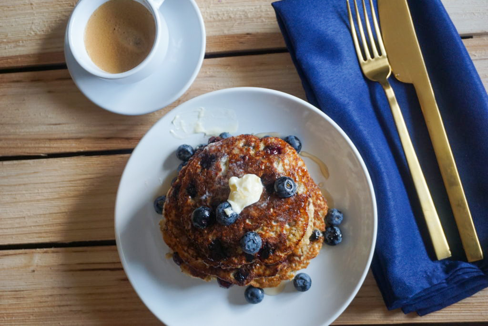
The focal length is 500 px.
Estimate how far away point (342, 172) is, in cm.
39.4
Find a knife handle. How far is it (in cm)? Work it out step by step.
Pixel: (448, 170)
Edge pixels: (422, 79), (476, 260)
Apparent size = sqrt((476 - 422)^2 + (260 - 79)^2) = 189 px
Actual size ≈ 14.9 cm
Depth = focal length * actual size / apparent size = 500 * 14.9 / 189 = 39.4 cm
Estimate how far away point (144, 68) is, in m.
0.38
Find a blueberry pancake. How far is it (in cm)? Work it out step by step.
Pixel: (253, 220)
Edge pixels: (160, 224), (325, 202)
Apparent size = sqrt((325 - 160)^2 + (224 - 202)^2) = 166 px
Actual size ≈ 12.2 cm
Depth = focal length * actual size / apparent size = 500 * 12.2 / 166 = 36.7 cm
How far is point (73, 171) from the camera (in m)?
0.43
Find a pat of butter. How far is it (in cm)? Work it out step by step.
Pixel: (244, 191)
Edge pixels: (226, 212), (257, 175)
Apparent size = sqrt((257 - 226)^2 + (212 - 175)^2) = 48 px
Actual size ≈ 3.3 cm
Depth = focal length * actual size / apparent size = 500 * 3.3 / 48 = 34.4 cm
